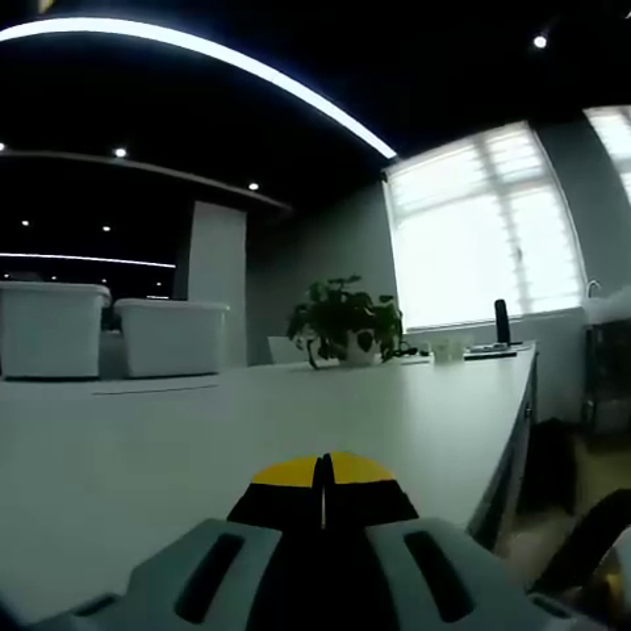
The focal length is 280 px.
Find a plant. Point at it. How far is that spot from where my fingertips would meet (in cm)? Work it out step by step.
Where the fingertips would meet: pixel (317, 427), depth ≈ 12.4 cm
Plant: pixel (334, 312), depth ≈ 95.2 cm
Ahead = object depth - fingertip depth = 95.2 - 12.4 = 82.8 cm
Right of the fingertips ≈ 4.1 cm
Down from the fingertips ≈ -7.8 cm
Straight-line distance = √(ahead² + right² + down²) = √(82.8² + 4.1² + (-7.8)²) = 83.3 cm
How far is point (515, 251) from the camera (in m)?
1.802
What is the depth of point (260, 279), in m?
4.125
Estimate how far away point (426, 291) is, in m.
2.419
